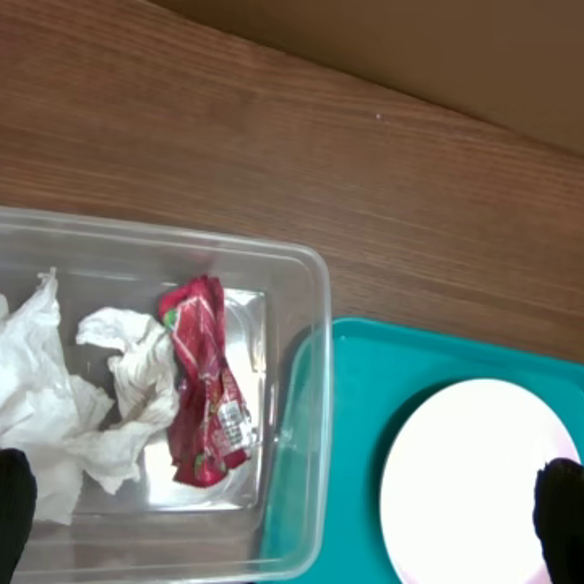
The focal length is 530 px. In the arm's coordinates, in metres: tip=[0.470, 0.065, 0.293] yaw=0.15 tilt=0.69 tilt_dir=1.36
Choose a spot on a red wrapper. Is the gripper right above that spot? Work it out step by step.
Red wrapper: pixel (208, 435)
Going straight down, the gripper lands at: (173, 412)
Gap right in the image ≈ 0.023 m
Gap up in the image ≈ -0.015 m
Image right, in the arm's axes = (cos(yaw), sin(yaw)) = (cos(0.15), sin(0.15)) = (0.989, 0.149)
Image up, in the arm's axes = (-sin(yaw), cos(yaw)) = (-0.149, 0.989)
Move = gap right × image right + gap up × image up = 0.023 × (0.989, 0.149) + (-0.015) × (-0.149, 0.989) = (0.025, -0.011) m
Goal = tip + move = (0.470, 0.065) + (0.025, -0.011) = (0.495, 0.054) m
Distance to move = √(0.025² + (-0.011)²) = 0.027 m
Lined up (within 0.02 m)? 0.027 ≥ 0.02, so no
